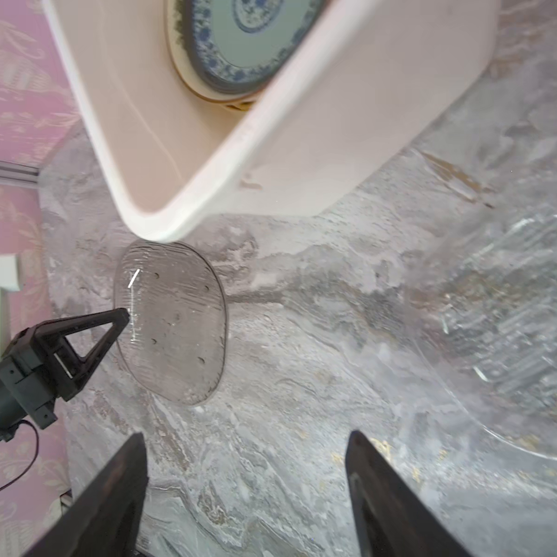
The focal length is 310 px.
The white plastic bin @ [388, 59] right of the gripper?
yes
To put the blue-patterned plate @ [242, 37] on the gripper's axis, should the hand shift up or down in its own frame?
Move the gripper up.
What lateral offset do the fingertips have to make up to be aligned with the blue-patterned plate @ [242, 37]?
0.1 in to the right, more or less.
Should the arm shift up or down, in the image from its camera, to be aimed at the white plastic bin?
Up, as the camera sees it.
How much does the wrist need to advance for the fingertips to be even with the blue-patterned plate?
That'd be 10.8 in.
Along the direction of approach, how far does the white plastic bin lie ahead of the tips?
3.9 in in the pointing direction.
